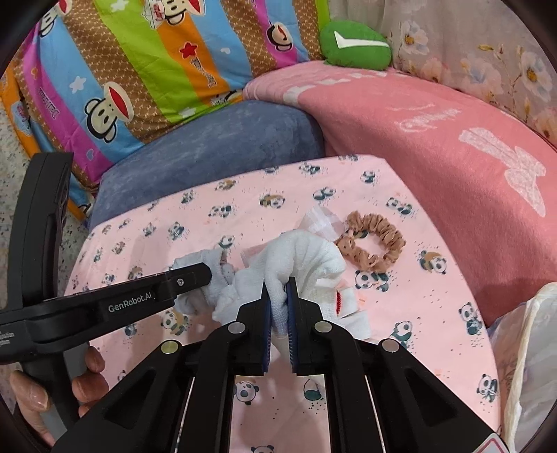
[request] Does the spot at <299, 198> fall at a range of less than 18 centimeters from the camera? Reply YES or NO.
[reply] NO
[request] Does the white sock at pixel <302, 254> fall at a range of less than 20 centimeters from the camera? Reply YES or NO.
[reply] YES
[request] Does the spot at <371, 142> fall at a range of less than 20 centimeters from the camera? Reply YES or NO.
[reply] NO
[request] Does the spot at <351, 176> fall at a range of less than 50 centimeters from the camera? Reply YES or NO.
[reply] YES
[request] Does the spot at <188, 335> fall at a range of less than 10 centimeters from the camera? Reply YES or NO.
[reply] NO
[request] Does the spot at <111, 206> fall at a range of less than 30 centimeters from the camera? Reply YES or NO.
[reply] NO
